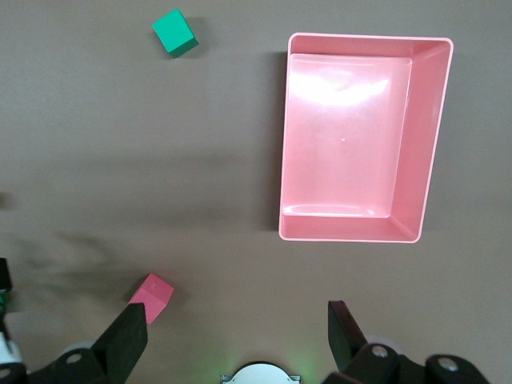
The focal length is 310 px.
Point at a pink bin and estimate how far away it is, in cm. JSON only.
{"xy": [365, 95], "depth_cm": 55.8}
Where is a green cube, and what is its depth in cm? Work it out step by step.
Location: (174, 34)
Edge pixels: (162, 41), (188, 26)
Size in the image = √((188 − 162)² + (41 − 26)²) = 30 px
Real size ≈ 4.8 cm
Depth = focal length × real size ÷ size in the image = 310 × 4.8 ÷ 30 = 49.6 cm
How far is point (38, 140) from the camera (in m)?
0.577
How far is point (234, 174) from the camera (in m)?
0.595
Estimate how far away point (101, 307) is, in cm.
67.5
